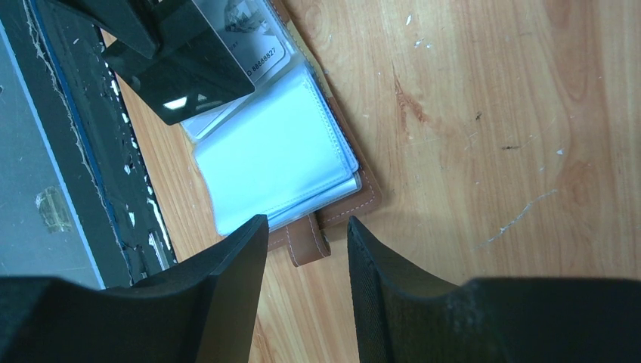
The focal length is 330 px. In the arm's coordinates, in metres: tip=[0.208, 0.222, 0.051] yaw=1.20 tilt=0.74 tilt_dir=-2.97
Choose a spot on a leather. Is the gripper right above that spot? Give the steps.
Leather: at (299, 236)
Going straight down, the gripper lands at: (319, 211)
Gap right in the image ≈ -0.012 m
Gap up in the image ≈ -0.015 m
Image right, in the arm's axes = (cos(yaw), sin(yaw)) = (cos(1.20), sin(1.20)) = (0.362, 0.932)
Image up, in the arm's axes = (-sin(yaw), cos(yaw)) = (-0.932, 0.362)
Move = gap right × image right + gap up × image up = -0.012 × (0.362, 0.932) + (-0.015) × (-0.932, 0.362) = (0.010, -0.017) m
Target = tip + move = (0.208, 0.222) + (0.010, -0.017) = (0.218, 0.205) m
Distance to move = √(0.010² + (-0.017)²) = 0.01972 m
Lined up (within 0.02 m)? 0.01972 < 0.02, so yes
